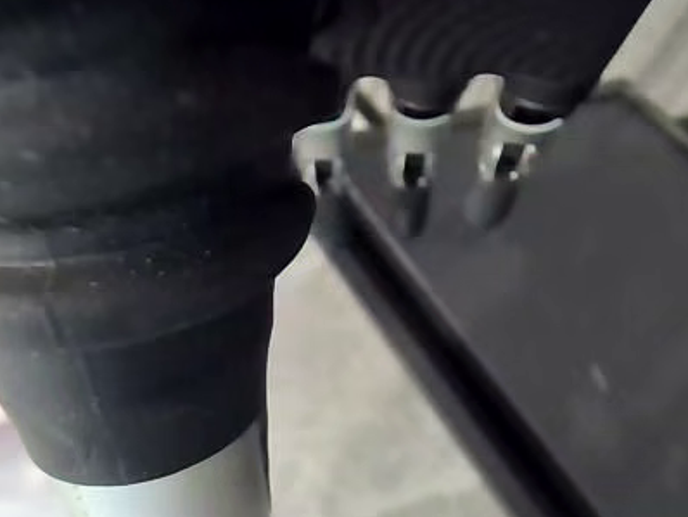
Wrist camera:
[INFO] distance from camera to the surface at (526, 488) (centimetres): 24
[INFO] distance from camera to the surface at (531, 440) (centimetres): 26
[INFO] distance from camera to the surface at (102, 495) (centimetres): 6
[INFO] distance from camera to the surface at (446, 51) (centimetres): 9
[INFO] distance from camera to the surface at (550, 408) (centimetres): 27
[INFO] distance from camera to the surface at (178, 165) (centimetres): 5
